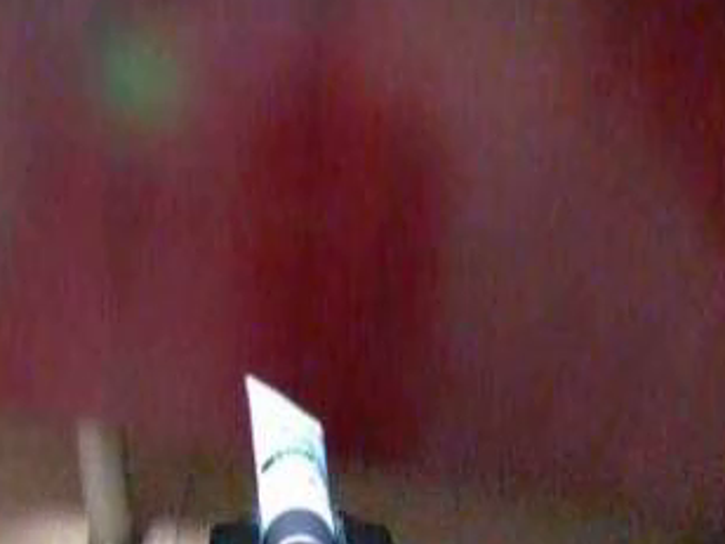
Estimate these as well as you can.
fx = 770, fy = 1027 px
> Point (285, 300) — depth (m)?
approximately 0.579 m
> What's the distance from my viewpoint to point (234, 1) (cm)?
approximately 48.0 cm
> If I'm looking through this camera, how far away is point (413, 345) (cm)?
approximately 59.5 cm
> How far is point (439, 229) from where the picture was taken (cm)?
approximately 55.0 cm
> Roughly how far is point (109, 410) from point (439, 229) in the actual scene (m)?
approximately 0.302 m
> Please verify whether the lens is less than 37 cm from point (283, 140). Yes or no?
no
